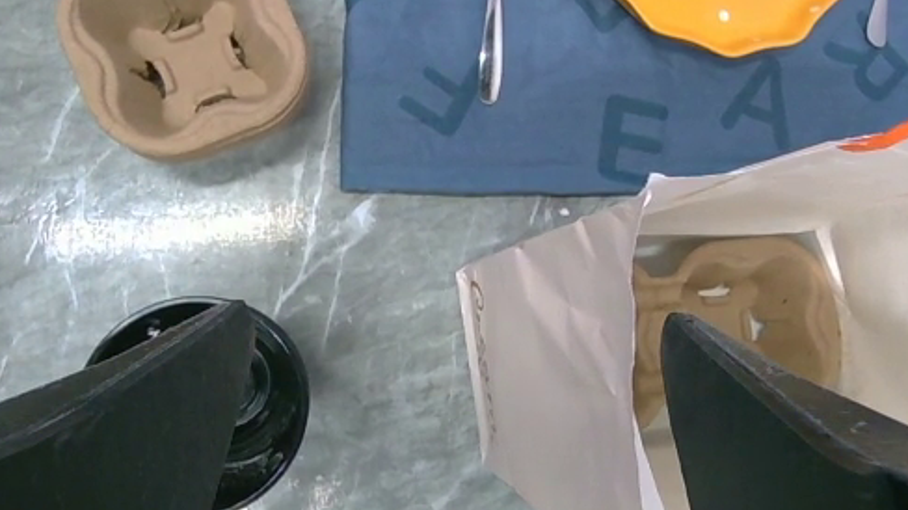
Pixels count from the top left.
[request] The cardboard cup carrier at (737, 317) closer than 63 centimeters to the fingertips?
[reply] Yes.
